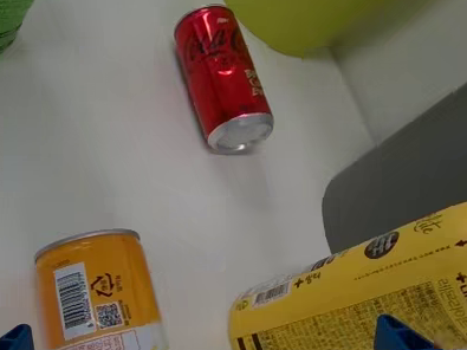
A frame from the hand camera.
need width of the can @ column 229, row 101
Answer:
approx. 5.2 centimetres
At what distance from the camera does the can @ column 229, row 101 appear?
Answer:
approx. 33.1 centimetres
